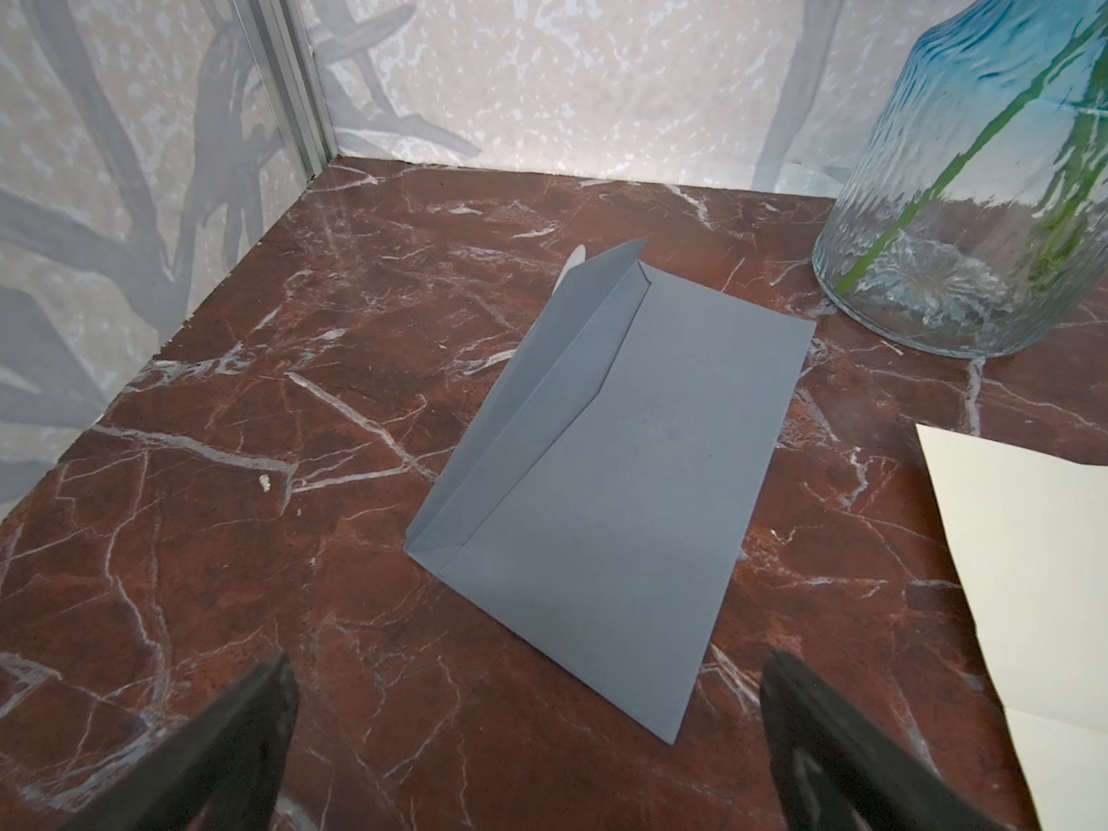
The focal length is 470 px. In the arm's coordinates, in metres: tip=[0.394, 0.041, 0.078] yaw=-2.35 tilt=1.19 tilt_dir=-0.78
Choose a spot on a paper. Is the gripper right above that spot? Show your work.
Paper: pixel (582, 521)
Going straight down, the gripper lands at: (527, 739)
Gap right in the image ≈ 0.023 m
Gap up in the image ≈ 0.071 m
Image right, in the arm's axes = (cos(yaw), sin(yaw)) = (cos(-2.35), sin(-2.35)) = (-0.703, -0.711)
Image up, in the arm's axes = (-sin(yaw), cos(yaw)) = (0.711, -0.703)
Move = gap right * image right + gap up * image up = 0.023 * (-0.703, -0.711) + 0.071 * (0.711, -0.703) = (0.034, -0.066) m
Target = tip + move = (0.394, 0.041) + (0.034, -0.066) = (0.428, -0.025) m
Length of the move = sqrt(0.034^2 + (-0.066)^2) = 0.074 m
Lined up (within 0.02 m)? 0.074 >= 0.02, so no
